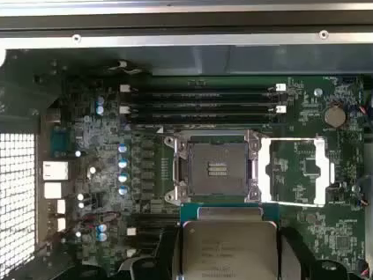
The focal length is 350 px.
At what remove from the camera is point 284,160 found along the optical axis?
1.101 ft

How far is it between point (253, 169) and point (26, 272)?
21.8 centimetres

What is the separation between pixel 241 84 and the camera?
0.336 m

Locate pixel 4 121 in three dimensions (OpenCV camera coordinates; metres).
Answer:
(-0.139, -0.014, 0.271)

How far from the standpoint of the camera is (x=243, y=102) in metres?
0.336

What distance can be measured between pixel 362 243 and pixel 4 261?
31.7 centimetres

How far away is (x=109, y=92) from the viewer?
34.9cm

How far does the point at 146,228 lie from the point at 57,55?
17.8 cm

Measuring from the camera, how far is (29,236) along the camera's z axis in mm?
309

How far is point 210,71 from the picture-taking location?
32.6 cm

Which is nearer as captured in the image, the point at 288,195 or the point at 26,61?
the point at 26,61

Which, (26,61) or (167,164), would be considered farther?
(167,164)

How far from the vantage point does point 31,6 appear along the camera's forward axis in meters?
0.379

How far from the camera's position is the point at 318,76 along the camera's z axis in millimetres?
333

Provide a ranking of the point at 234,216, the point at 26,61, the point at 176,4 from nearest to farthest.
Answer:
the point at 234,216 < the point at 26,61 < the point at 176,4

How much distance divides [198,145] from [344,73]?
0.155 m

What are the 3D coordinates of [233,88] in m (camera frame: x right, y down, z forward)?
(0.046, -0.050, 0.337)
